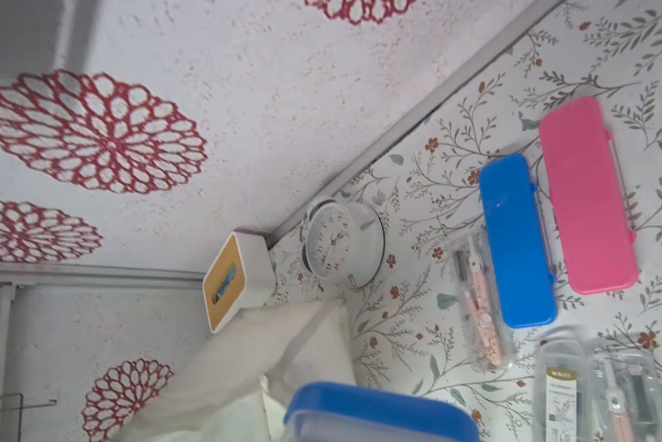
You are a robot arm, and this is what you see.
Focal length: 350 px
To slide the blue case at (524, 277) to the nearest side edge of the photo, which way should it move, left or right?
A: right B: left

A

Which image half, right or left, should the arm drop a lid in so it shares a side with the blue case at (524, 277)?
A: right B: left

A

